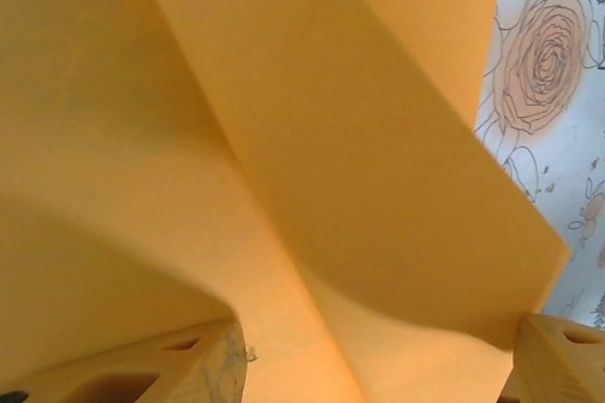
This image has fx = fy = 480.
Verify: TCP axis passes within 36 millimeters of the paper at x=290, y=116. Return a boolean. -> false
